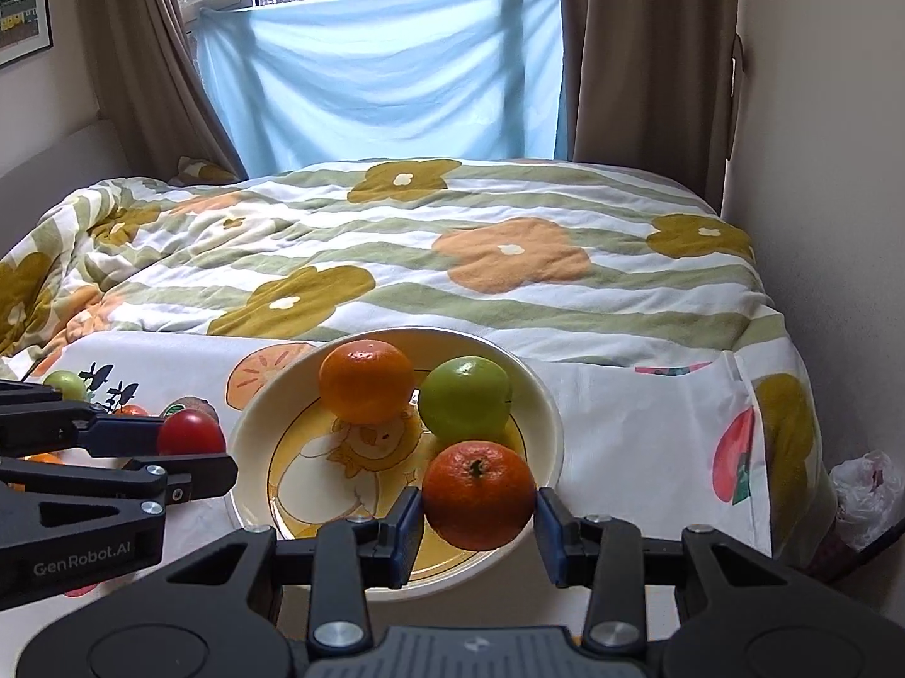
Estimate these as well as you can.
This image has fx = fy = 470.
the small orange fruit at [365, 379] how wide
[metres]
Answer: around 0.061 m
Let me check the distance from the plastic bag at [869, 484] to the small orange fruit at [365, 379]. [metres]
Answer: around 0.721 m
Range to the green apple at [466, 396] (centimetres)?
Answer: around 26.4 cm
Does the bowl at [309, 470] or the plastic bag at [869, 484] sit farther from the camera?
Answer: the plastic bag
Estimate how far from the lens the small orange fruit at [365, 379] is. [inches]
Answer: around 10.9 in
